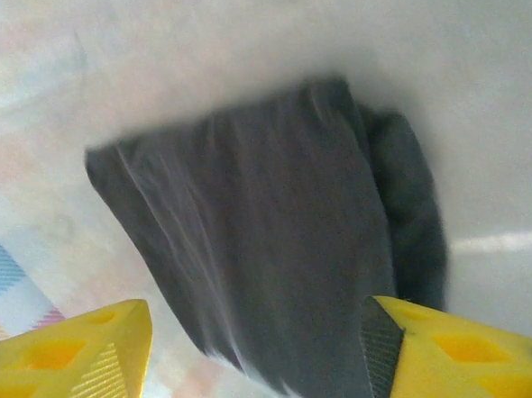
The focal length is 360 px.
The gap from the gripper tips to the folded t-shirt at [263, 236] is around 11 cm.
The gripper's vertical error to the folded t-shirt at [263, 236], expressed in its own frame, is 5 cm down.
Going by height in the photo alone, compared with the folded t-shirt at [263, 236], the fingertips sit lower.
